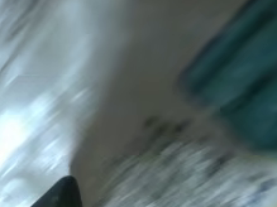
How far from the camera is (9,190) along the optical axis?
16.8 centimetres

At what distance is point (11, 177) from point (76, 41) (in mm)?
66

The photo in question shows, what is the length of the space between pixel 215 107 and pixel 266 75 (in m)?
0.018

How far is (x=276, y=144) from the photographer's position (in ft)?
0.379

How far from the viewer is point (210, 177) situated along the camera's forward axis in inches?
5.05

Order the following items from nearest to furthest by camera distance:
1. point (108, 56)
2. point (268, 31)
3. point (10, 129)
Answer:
point (268, 31), point (108, 56), point (10, 129)

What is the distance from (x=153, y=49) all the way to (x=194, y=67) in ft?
0.043

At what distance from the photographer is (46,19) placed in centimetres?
13.2

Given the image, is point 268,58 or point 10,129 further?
point 10,129

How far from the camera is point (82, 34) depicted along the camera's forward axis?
12.7cm

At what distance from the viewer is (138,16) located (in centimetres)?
11.7

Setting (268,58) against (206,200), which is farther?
(206,200)

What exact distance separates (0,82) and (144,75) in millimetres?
57

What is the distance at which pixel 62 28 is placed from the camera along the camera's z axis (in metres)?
0.130

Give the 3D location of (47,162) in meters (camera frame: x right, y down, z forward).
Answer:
(-0.032, 0.021, 0.154)

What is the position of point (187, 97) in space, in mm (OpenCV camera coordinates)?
(15, -2, 121)

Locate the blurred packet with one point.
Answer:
[17,22]

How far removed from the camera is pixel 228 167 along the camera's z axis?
124mm
